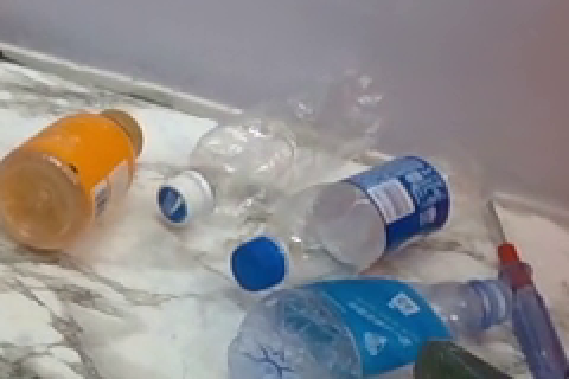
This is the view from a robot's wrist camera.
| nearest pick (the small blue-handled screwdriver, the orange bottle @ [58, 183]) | the orange bottle |
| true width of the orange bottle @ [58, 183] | 0.059 m |
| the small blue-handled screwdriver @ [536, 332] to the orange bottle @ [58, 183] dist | 0.326 m |
